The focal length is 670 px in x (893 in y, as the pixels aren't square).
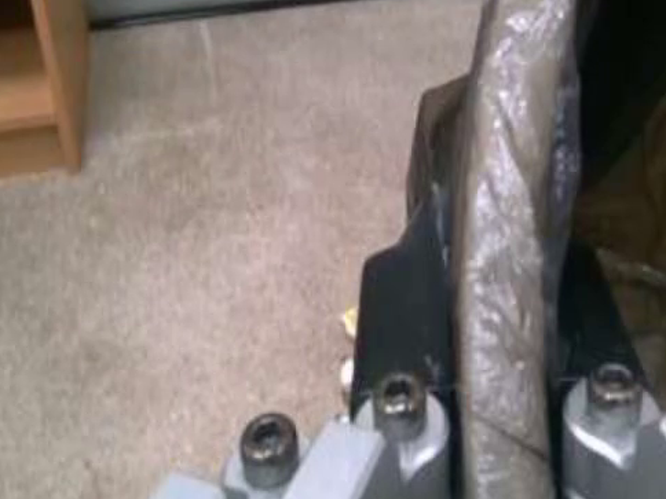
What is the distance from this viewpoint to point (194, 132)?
0.960 m

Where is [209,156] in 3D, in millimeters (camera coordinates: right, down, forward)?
(-165, -96, 923)

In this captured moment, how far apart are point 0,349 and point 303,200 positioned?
35.5 centimetres

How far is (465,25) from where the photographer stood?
3.749ft

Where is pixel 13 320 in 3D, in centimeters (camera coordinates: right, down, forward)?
(-33.8, 5.6, 75.0)

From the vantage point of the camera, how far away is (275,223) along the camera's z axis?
83.7 cm

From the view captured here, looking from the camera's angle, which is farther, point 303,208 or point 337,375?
point 303,208

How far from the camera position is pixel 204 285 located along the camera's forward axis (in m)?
0.773

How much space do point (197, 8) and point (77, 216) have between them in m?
0.421

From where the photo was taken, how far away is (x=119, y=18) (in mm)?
1140

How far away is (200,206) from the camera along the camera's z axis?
2.815 ft

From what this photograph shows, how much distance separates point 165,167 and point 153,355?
0.260 metres

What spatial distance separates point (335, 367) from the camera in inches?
27.18

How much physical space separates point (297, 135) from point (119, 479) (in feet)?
1.480

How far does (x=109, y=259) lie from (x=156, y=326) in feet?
0.358

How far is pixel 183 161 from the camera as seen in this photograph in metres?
0.915

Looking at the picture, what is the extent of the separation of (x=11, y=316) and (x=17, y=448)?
14.3cm

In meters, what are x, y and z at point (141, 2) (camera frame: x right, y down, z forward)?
(-0.317, -0.310, 1.133)

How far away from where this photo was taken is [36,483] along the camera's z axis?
24.70 inches
